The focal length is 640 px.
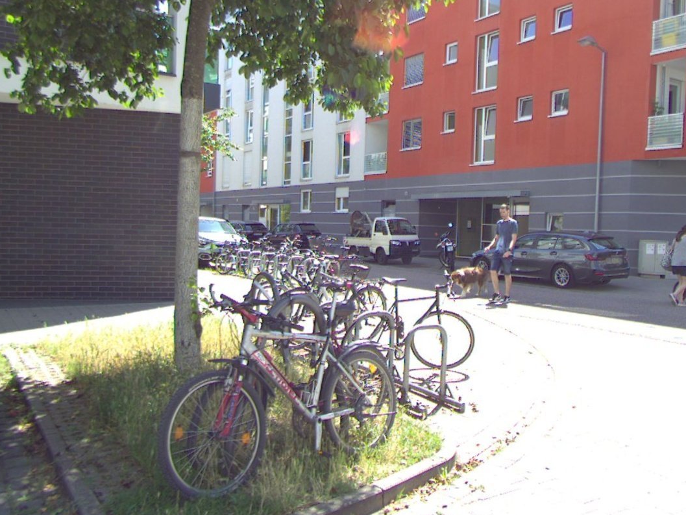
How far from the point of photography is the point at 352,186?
110 ft

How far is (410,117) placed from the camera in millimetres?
29761

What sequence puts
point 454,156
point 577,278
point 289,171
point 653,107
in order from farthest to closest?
point 289,171 → point 454,156 → point 653,107 → point 577,278

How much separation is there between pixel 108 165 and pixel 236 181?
3591cm

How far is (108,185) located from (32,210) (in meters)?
1.23

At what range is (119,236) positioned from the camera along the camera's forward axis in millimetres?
10414

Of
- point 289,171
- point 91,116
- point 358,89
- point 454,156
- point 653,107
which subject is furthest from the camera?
point 289,171

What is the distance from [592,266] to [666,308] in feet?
15.8

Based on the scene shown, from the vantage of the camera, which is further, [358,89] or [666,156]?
[666,156]

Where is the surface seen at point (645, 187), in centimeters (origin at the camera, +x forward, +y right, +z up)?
(2046, 954, 214)

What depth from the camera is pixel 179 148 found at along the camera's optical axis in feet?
16.8

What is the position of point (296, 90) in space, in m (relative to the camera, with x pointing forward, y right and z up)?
(6.89, -0.51, 1.74)

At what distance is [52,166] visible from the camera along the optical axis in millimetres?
10065

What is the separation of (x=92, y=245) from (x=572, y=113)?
17.5 metres

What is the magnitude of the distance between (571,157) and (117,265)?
16848mm

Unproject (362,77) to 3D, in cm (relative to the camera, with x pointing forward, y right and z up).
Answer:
(440, 13, 119)

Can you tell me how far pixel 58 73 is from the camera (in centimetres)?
590

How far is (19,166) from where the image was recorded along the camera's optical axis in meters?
9.95

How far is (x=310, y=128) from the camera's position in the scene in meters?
36.9

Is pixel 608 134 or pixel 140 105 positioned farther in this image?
pixel 608 134

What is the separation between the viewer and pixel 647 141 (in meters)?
19.9

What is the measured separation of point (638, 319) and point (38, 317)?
8876mm

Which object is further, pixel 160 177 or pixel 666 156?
pixel 666 156
